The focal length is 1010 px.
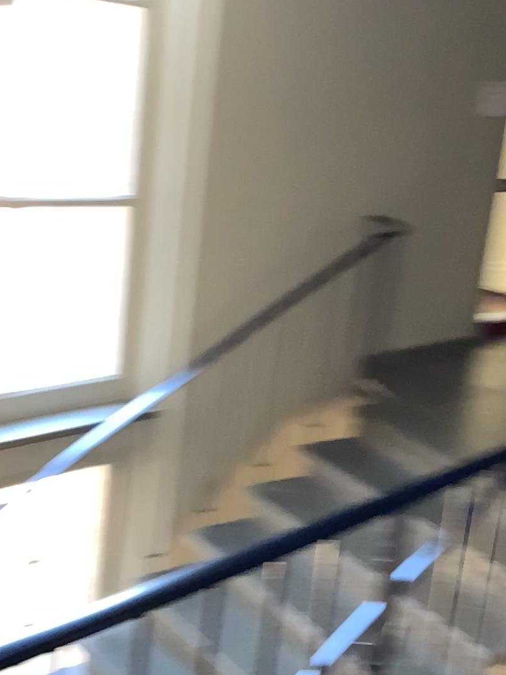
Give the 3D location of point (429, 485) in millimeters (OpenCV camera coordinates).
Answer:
(818, 685, 4702)

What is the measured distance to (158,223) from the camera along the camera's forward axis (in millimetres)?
4740

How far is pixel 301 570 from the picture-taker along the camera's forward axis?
4.55m

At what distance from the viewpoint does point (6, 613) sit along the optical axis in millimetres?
4695

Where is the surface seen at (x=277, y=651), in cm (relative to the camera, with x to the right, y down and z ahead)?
(10, 130, 424)

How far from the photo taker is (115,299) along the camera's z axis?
4.73 meters

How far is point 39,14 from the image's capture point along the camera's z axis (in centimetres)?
403

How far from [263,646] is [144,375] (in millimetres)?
1393

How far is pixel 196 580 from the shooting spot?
466 centimetres

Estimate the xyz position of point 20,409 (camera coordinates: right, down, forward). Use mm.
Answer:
(-1020, 314, 4475)

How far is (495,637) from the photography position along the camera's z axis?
3.80 meters

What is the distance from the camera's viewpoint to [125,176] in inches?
180

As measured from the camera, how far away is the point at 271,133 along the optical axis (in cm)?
477
